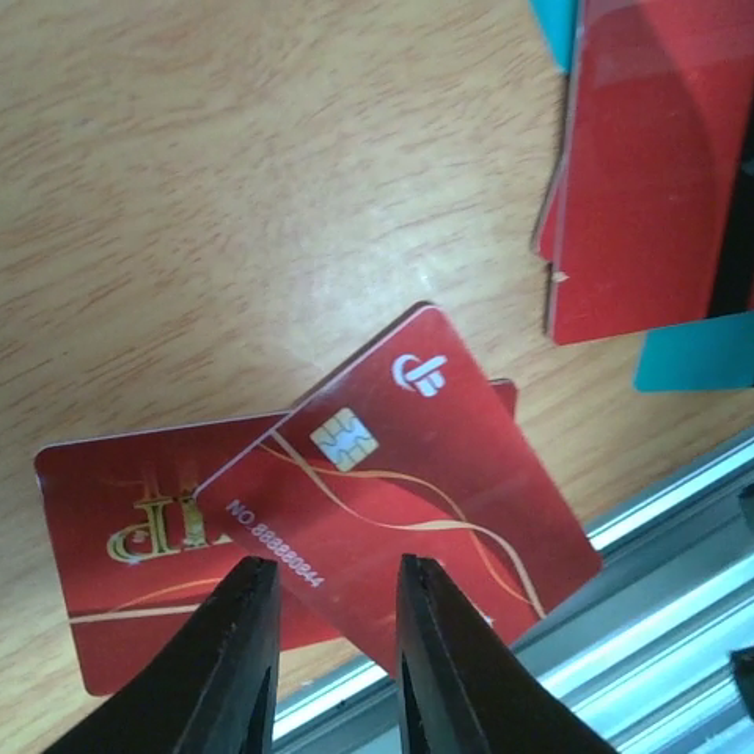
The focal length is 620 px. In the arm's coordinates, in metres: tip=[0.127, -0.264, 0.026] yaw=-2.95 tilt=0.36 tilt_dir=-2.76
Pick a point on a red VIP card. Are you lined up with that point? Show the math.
Red VIP card: pixel (399, 459)
Spot straight below the gripper: (302, 519)
Error right in the image ≈ 0.019 m
Error up in the image ≈ 0.009 m
Image right, in the arm's axes = (cos(yaw), sin(yaw)) = (cos(-2.95), sin(-2.95)) = (-0.982, -0.190)
Image up, in the arm's axes = (-sin(yaw), cos(yaw)) = (0.190, -0.982)
Move = error right * image right + error up * image up = 0.019 * (-0.982, -0.190) + 0.009 * (0.190, -0.982) = (-0.017, -0.012) m
New position = tip + move = (0.127, -0.264) + (-0.017, -0.012) = (0.110, -0.276) m
Length of the move = sqrt((-0.017)^2 + (-0.012)^2) = 0.021 m
Lined up (within 0.02 m)? 0.021 >= 0.02, so no
